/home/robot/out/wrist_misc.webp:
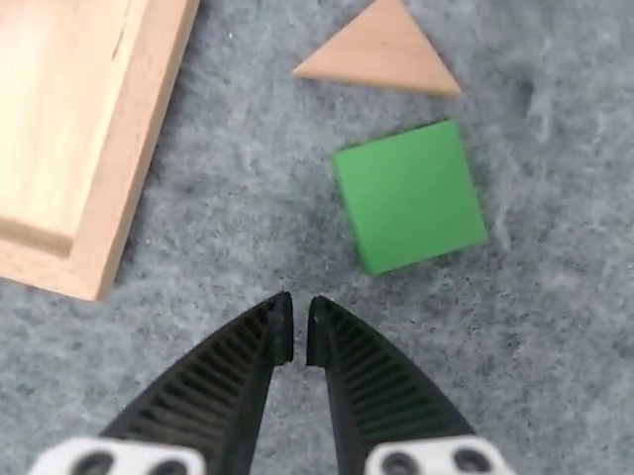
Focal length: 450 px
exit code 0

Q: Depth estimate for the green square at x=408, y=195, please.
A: Around 12cm
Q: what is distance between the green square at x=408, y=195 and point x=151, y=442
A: Around 8cm
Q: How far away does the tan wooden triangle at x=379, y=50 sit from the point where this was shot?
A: Around 12cm
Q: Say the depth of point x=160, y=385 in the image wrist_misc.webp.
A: Around 9cm
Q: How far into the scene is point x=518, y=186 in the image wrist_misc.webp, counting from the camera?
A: Around 14cm
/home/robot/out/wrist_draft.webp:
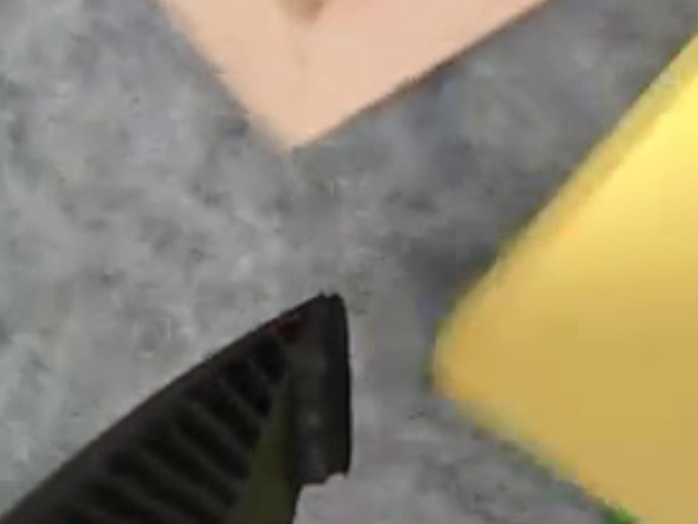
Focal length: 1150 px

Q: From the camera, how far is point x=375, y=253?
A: Around 13cm
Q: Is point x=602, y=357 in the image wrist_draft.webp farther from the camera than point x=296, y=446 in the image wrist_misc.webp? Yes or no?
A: No
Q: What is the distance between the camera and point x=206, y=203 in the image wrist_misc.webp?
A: Around 13cm
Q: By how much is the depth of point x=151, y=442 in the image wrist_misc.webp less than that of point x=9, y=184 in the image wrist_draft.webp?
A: 5cm
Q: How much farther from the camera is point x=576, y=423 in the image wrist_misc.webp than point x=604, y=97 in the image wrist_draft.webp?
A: 2cm
